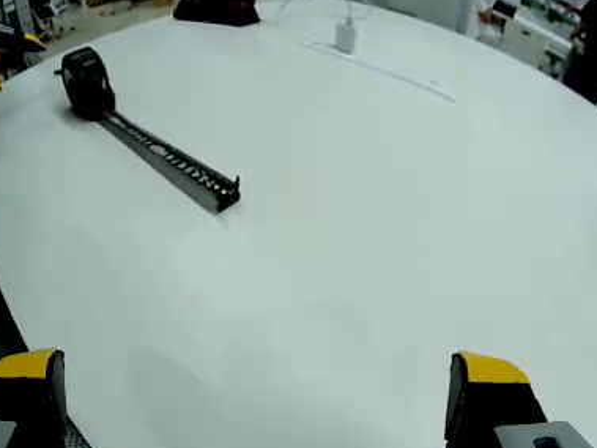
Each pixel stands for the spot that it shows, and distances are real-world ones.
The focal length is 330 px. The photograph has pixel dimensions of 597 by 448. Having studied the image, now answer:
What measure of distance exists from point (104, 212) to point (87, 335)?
0.364 feet

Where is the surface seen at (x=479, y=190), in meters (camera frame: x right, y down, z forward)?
(0.181, -0.029, 0.296)

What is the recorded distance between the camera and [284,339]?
194 millimetres

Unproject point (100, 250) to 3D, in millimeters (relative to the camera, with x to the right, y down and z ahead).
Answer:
(-149, 23, 221)

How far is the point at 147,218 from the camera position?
0.24 metres

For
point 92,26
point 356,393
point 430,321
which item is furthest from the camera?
point 92,26

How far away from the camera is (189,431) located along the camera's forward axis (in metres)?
0.15

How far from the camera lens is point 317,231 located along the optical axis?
249mm

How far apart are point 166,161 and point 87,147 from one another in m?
0.11

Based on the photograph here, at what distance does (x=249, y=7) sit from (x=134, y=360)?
2.272ft

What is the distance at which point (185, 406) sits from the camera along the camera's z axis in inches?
6.32

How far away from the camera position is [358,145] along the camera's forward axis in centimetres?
32.3

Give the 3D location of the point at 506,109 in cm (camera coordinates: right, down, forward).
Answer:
(33.1, -16.5, 42.7)

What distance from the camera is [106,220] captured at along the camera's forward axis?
24.0 centimetres

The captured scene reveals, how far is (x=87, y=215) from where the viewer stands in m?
0.24

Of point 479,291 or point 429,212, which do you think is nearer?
point 479,291

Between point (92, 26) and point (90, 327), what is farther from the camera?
point (92, 26)

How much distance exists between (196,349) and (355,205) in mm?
163

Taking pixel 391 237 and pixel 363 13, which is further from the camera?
pixel 363 13

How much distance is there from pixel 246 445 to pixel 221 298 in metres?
0.09

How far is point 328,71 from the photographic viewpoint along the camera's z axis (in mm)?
438

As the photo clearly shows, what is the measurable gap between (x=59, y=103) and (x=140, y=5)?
14.175 ft

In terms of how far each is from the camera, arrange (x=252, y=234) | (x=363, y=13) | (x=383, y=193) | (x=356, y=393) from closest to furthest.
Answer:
(x=356, y=393) < (x=252, y=234) < (x=383, y=193) < (x=363, y=13)
